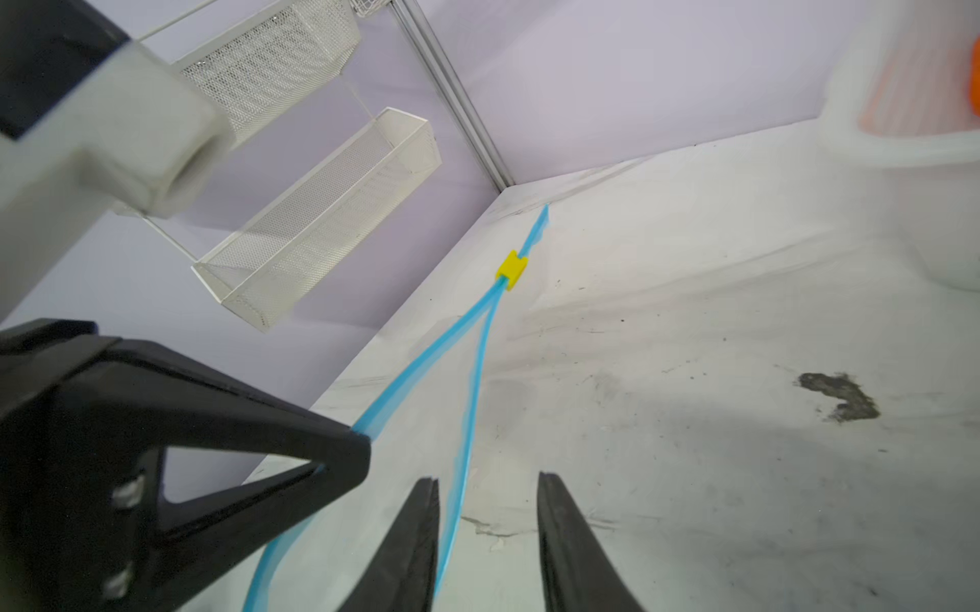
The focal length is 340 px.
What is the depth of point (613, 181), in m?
0.458
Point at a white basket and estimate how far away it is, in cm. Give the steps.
Position in the image: (260, 271)
Edges: (222, 303), (432, 133)
Size in the image = √((432 - 222)² + (303 - 133)²) = 270 px
Physical size ≈ 31.7 cm
Distance = focal length × physical size / size in the image = 340 × 31.7 / 270 = 39.9 cm
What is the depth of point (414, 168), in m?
0.477
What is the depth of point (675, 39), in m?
0.378
